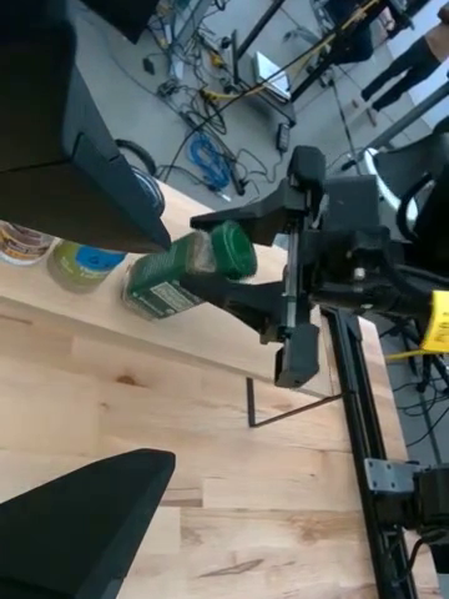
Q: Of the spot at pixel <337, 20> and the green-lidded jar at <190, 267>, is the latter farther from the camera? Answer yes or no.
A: no
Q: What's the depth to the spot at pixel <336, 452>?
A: Somewhere near 26.5 inches.
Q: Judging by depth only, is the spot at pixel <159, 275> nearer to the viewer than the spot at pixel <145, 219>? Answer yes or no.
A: no
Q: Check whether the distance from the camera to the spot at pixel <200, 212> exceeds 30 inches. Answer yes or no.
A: no
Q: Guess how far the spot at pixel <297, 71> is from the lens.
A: Its depth is about 131.9 inches.
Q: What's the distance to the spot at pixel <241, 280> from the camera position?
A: 11.8 inches.
